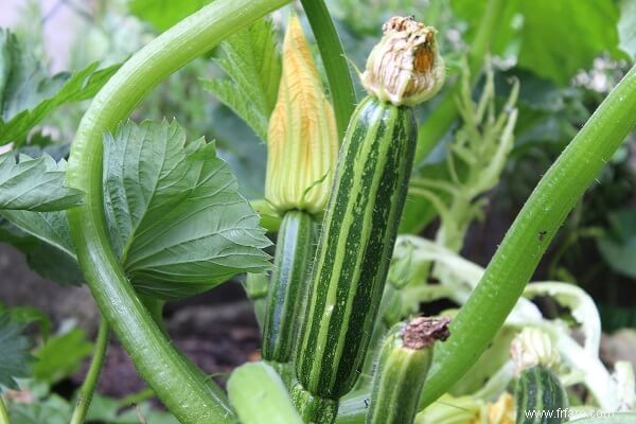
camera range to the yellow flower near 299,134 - 60.4 cm
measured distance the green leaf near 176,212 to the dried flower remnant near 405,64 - 15.3 cm
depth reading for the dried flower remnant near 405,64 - 49.1 cm
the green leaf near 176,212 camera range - 57.6 cm
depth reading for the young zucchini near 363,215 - 49.8 cm
